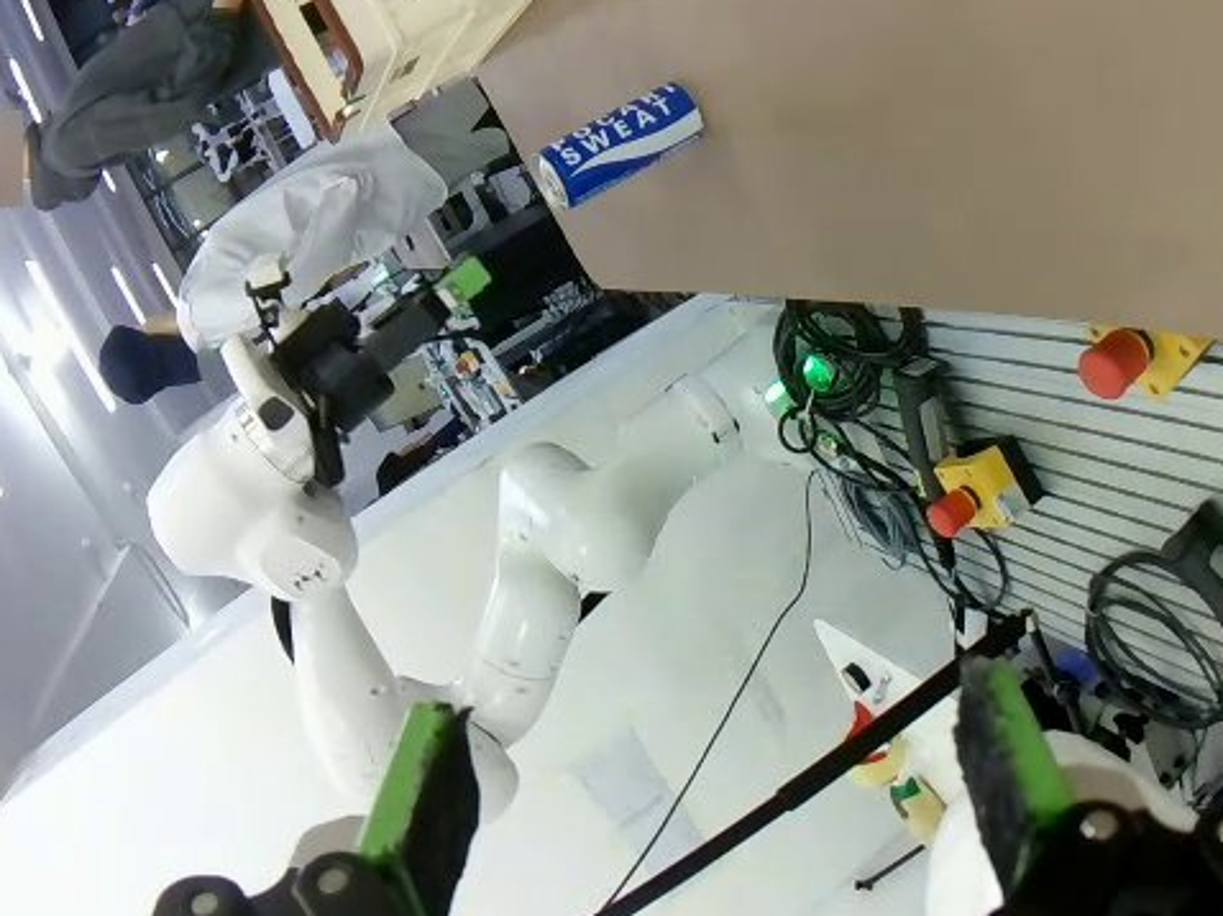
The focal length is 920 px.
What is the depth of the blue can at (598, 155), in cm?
72.7
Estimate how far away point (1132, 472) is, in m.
0.729
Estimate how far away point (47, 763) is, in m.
1.616
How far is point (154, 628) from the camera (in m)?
2.989
